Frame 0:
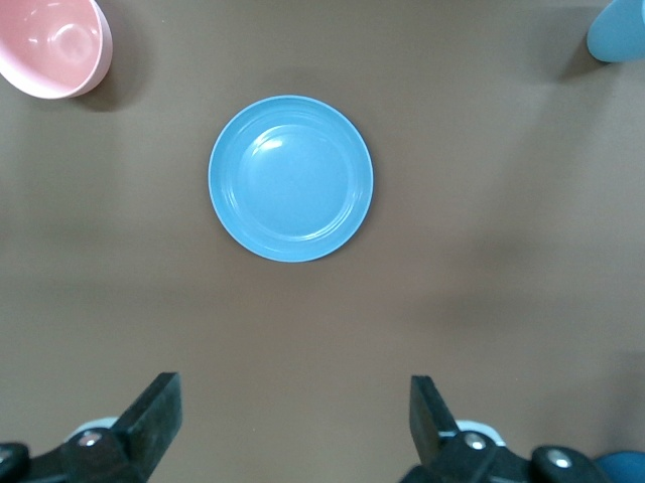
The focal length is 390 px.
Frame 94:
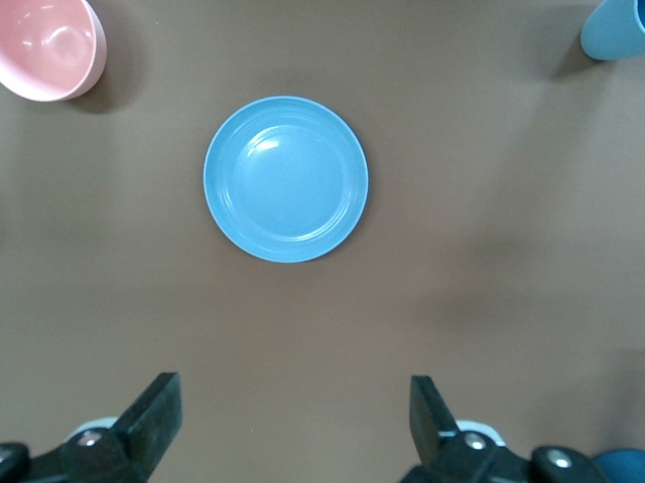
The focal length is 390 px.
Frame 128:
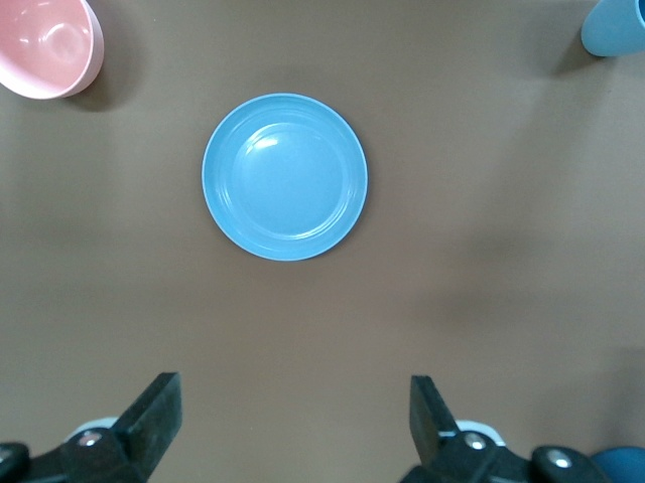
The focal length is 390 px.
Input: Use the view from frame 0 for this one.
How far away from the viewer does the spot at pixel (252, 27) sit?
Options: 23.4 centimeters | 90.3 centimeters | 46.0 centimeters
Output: 46.0 centimeters
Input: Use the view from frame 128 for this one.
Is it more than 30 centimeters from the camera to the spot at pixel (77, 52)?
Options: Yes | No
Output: Yes
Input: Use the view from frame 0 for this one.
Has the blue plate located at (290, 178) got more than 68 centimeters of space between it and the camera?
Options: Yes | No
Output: No
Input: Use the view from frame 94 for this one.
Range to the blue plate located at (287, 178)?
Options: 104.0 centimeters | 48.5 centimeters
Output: 48.5 centimeters
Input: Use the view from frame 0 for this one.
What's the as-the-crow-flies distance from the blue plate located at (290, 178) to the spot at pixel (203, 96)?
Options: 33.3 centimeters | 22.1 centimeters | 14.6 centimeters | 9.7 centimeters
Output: 14.6 centimeters
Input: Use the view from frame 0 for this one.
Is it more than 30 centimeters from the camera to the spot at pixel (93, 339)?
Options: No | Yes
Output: Yes
